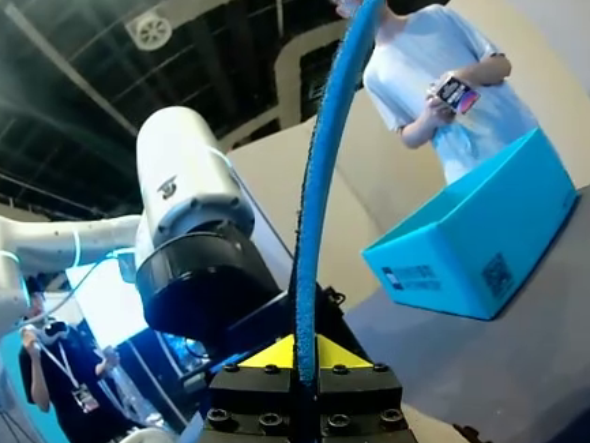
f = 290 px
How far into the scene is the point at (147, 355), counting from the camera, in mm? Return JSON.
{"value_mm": 1691}

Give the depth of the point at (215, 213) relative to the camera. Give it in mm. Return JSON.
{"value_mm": 220}

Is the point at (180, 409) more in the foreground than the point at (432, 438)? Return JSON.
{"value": false}

